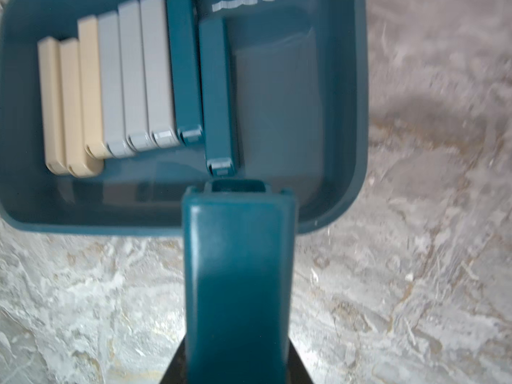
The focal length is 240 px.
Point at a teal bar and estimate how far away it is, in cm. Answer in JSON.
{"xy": [221, 143], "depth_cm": 23.0}
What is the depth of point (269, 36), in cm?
25.2
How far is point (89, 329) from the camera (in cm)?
30.0
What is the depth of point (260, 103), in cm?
25.3
